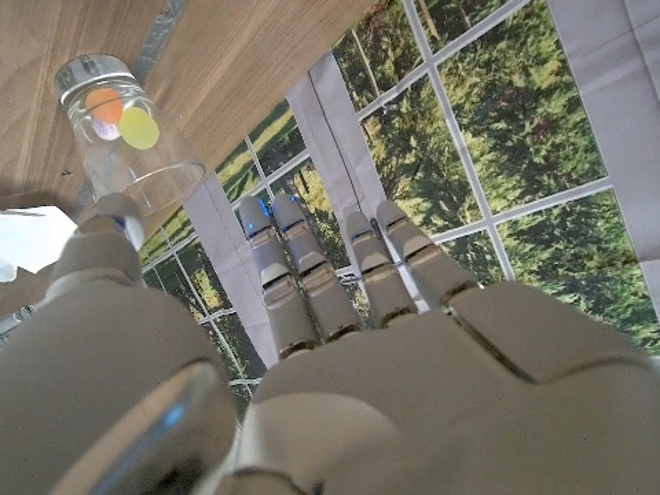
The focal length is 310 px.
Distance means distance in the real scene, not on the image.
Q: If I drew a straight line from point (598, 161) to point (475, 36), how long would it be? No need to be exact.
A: 184 mm
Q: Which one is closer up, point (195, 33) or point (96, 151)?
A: Point (96, 151)
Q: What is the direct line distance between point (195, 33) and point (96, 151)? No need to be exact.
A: 138 mm
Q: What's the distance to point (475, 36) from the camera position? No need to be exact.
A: 370 mm
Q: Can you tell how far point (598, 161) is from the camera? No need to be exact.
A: 344 mm
